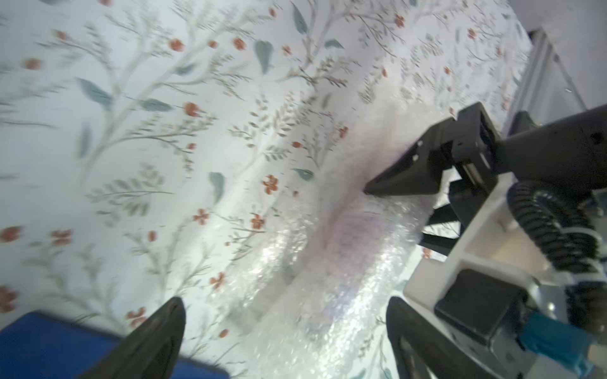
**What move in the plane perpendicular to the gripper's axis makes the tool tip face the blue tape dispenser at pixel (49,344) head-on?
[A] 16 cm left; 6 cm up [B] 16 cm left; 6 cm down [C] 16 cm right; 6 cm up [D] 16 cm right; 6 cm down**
[B] 16 cm left; 6 cm down

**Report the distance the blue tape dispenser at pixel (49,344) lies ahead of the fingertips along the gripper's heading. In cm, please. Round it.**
2 cm

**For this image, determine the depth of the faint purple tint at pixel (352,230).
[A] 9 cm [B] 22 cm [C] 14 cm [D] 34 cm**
[B] 22 cm

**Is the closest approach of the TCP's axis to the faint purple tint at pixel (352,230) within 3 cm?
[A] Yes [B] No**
[B] No

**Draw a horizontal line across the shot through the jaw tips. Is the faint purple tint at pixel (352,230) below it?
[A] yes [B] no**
[B] no

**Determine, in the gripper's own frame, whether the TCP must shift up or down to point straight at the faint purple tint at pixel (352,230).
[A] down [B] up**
[A] down

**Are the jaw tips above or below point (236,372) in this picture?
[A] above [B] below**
[A] above

